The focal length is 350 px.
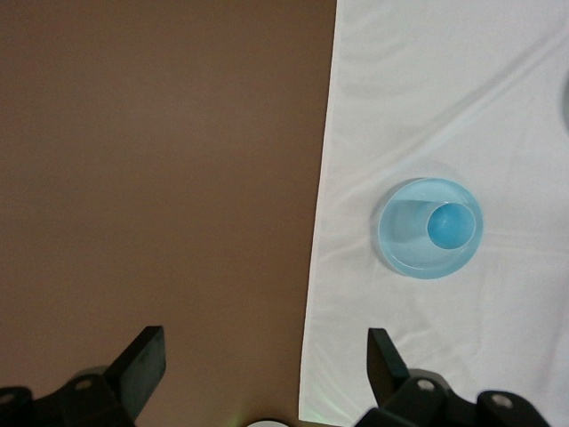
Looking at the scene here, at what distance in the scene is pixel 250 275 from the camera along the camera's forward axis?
0.651 m

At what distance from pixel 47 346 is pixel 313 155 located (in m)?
0.657

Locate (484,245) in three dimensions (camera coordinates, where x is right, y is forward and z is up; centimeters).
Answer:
(36.1, 62.5, -5.2)

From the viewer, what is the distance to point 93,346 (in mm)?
692

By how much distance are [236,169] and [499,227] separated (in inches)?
19.10

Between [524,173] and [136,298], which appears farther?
[136,298]

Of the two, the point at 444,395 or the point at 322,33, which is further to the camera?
the point at 322,33

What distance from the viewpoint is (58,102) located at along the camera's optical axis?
604 millimetres

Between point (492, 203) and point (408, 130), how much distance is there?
7.92 inches

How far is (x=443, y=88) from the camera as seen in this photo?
1.890 feet

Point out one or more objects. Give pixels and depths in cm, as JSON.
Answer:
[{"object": "table", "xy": [160, 178], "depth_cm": 62.3}]

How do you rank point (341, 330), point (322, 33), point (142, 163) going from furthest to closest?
point (341, 330), point (142, 163), point (322, 33)

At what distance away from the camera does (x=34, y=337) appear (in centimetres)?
69.3

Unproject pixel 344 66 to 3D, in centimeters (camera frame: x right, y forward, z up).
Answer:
(9.6, 57.6, 25.3)

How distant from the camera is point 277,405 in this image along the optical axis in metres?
0.704

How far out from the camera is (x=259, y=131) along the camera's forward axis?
60.1 centimetres

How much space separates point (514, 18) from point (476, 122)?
0.551ft

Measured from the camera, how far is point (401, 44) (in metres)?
0.566
